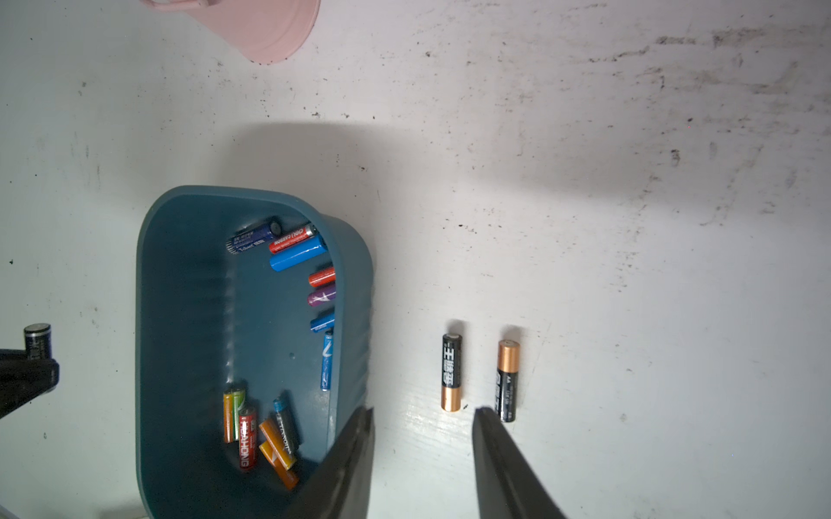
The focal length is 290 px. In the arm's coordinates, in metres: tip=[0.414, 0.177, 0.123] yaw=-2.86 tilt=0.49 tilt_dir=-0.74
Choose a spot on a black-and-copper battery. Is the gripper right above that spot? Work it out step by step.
Black-and-copper battery: at (451, 341)
Where the gripper would land: (462, 327)
Offset right in the picture ≈ -0.006 m
Offset up in the picture ≈ -0.006 m
Picture right, in the arm's axes = (cos(yaw), sin(yaw)) = (cos(-2.86), sin(-2.86)) = (-0.961, -0.278)
Picture up, in the arm's axes = (-sin(yaw), cos(yaw)) = (0.278, -0.961)
Move = offset right × picture right + offset up × picture up = -0.006 × (-0.961, -0.278) + (-0.006) × (0.278, -0.961) = (0.004, 0.007) m
Goal = tip + move = (0.414, 0.177) + (0.004, 0.007) = (0.418, 0.184) m
Distance to move = √(0.004² + 0.007²) = 0.008 m
Lined up (within 0.02 m)? 0.008 < 0.02, so yes
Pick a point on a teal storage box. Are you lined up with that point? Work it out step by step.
Teal storage box: at (223, 314)
Where the gripper would land: (462, 327)
Offset right in the picture ≈ -0.210 m
Offset up in the picture ≈ -0.003 m
Picture right, in the arm's axes = (cos(yaw), sin(yaw)) = (cos(-2.86), sin(-2.86)) = (-0.961, -0.278)
Picture up, in the arm's axes = (-sin(yaw), cos(yaw)) = (0.278, -0.961)
Move = offset right × picture right + offset up × picture up = -0.210 × (-0.961, -0.278) + (-0.003) × (0.278, -0.961) = (0.201, 0.061) m
Goal = tip + move = (0.414, 0.177) + (0.201, 0.061) = (0.615, 0.238) m
Distance to move = √(0.201² + 0.061²) = 0.210 m
Lined up (within 0.02 m)? 0.210 ≥ 0.02, so no
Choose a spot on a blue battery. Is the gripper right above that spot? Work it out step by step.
Blue battery: at (310, 247)
Where the gripper would land: (462, 327)
Offset right in the picture ≈ -0.115 m
Offset up in the picture ≈ 0.053 m
Picture right, in the arm's axes = (cos(yaw), sin(yaw)) = (cos(-2.86), sin(-2.86)) = (-0.961, -0.278)
Picture up, in the arm's axes = (-sin(yaw), cos(yaw)) = (0.278, -0.961)
Move = offset right × picture right + offset up × picture up = -0.115 × (-0.961, -0.278) + 0.053 × (0.278, -0.961) = (0.125, -0.019) m
Goal = tip + move = (0.414, 0.177) + (0.125, -0.019) = (0.539, 0.158) m
Distance to move = √(0.125² + (-0.019)²) = 0.126 m
Lined up (within 0.02 m)? 0.126 ≥ 0.02, so no
